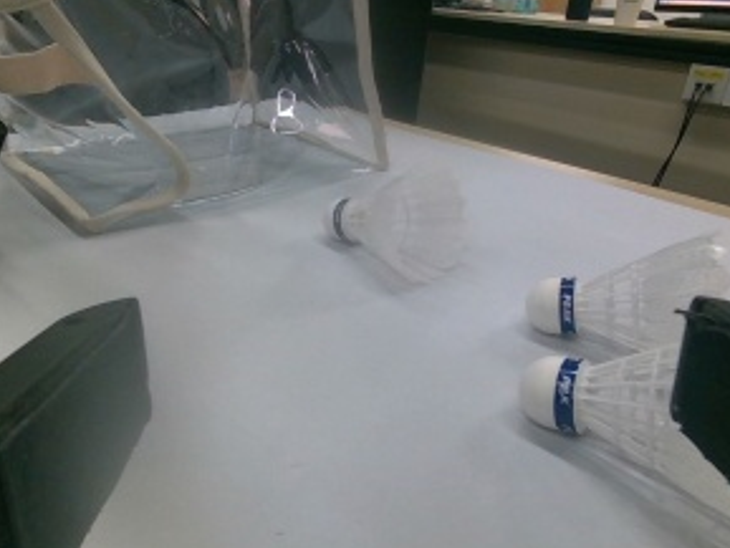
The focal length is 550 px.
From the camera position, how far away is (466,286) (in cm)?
29.1

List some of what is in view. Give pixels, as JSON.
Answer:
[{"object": "bag", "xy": [193, 92]}]

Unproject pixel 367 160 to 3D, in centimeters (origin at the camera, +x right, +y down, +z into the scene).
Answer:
(0.2, -9.7, 47.0)

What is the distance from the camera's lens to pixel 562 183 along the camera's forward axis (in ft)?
1.481

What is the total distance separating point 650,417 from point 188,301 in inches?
7.94

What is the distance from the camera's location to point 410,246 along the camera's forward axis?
0.316 meters

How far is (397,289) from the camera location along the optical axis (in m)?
0.285

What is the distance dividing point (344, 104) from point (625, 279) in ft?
0.886

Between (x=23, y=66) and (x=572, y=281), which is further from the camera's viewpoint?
(x=23, y=66)

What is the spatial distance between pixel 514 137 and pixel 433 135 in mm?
1129

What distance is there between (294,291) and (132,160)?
0.851ft

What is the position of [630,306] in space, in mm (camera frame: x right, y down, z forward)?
(107, 13, 222)

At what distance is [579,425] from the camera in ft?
0.597

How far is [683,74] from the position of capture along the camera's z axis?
1274mm

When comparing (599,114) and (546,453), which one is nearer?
(546,453)

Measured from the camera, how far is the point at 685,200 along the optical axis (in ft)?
1.595

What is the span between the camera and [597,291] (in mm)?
234
